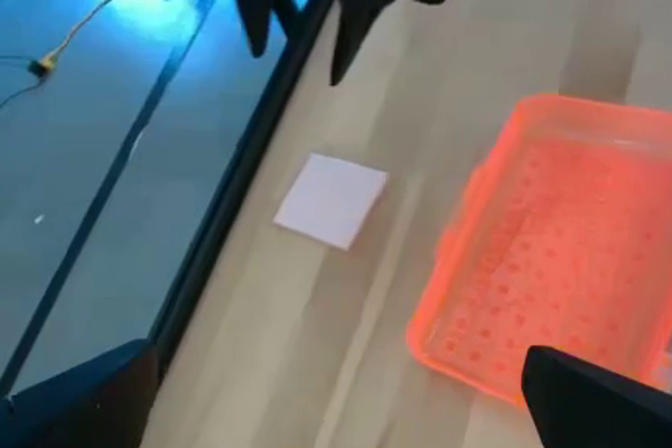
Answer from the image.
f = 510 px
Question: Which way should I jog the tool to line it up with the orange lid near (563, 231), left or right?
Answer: right

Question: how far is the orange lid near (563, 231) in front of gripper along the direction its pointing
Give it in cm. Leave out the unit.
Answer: 24.4

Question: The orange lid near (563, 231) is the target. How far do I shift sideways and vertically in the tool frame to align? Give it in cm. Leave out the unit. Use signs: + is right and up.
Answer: [17.6, -3.0]

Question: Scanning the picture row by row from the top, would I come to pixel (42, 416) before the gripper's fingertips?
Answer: no

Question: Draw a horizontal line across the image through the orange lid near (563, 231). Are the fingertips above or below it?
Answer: below

